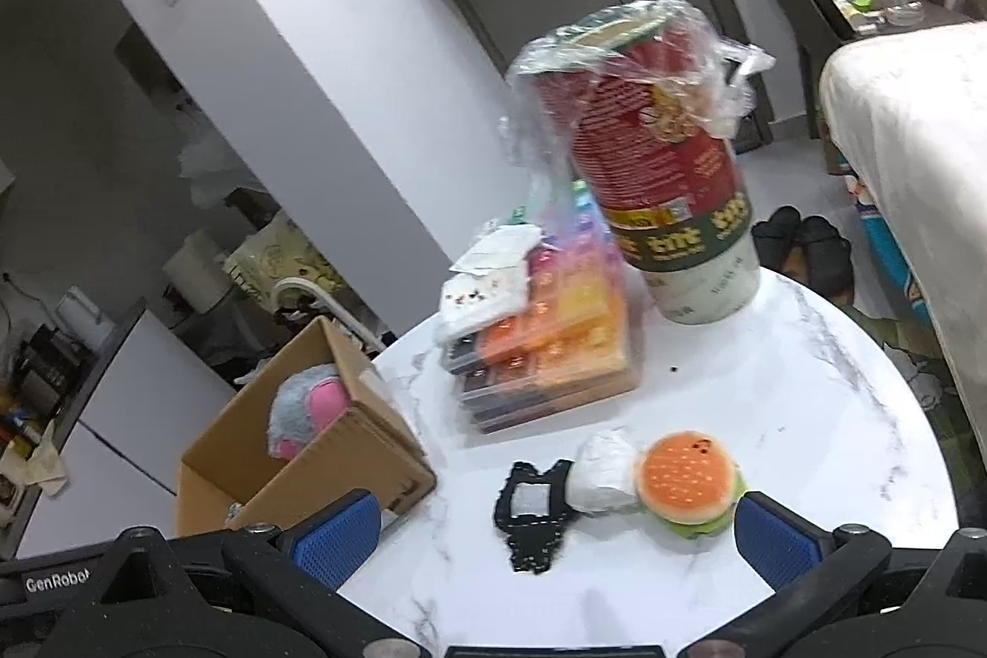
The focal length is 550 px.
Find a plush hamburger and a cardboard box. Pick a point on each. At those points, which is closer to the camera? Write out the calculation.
Plush hamburger: at (690, 482), depth ≈ 26.7 cm
Cardboard box: at (369, 448), depth ≈ 34.1 cm
Depths: 26.7 < 34.1
Closer to the camera: plush hamburger
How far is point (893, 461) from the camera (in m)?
0.248
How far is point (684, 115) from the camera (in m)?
0.276
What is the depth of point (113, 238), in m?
1.764
